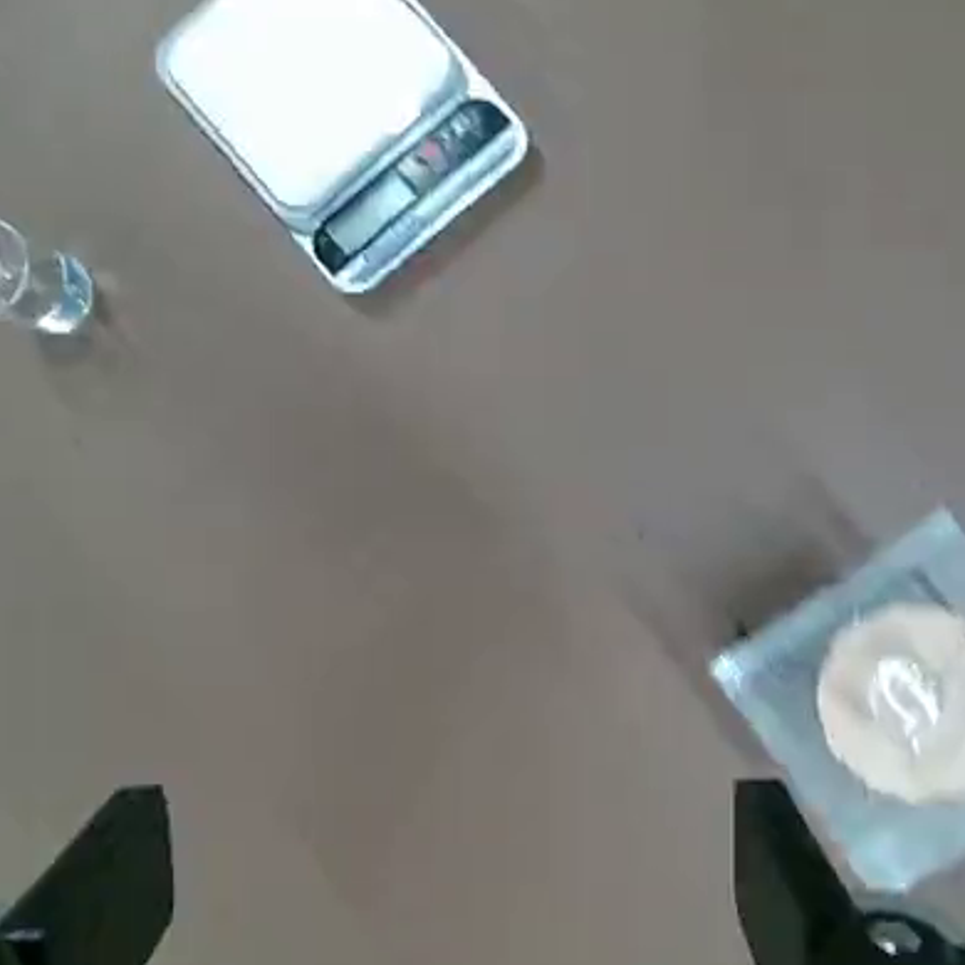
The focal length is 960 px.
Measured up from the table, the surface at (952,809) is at 126 mm.
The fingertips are 414 mm off the table.
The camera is 570 mm above the table.
